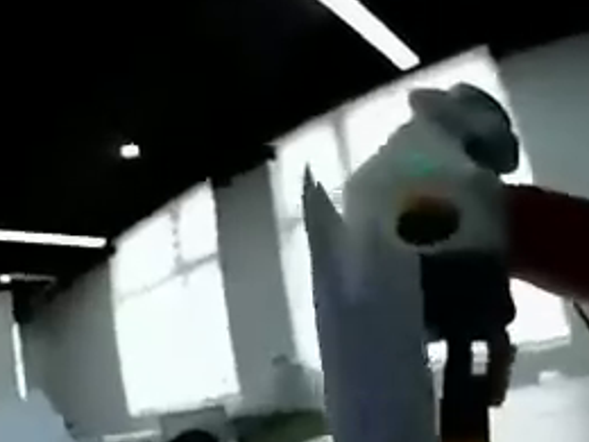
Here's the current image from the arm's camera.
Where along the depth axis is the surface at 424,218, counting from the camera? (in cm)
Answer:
20.2 cm
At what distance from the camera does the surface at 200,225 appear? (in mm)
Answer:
4060 mm
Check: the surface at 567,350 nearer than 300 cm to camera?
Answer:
yes
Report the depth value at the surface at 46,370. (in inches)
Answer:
232.0 in
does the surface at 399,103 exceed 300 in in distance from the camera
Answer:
no
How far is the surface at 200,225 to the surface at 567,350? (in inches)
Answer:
118.4 in
